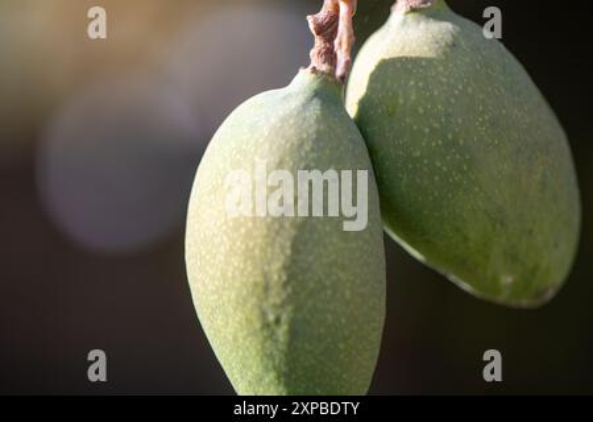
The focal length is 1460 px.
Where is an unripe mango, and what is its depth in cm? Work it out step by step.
Position in the image: (283, 260)
Endpoints: (278, 91), (297, 392)
Apparent span = sqrt((297 - 278)**2 + (392 - 91)**2) = 302 px
True span ~ 9.8 cm
Distance = focal length * true span / apparent span = 1460 * 9.8 / 302 = 47.4 cm
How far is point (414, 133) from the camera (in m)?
0.503
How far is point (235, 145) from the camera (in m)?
0.483
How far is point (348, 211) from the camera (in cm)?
47.4
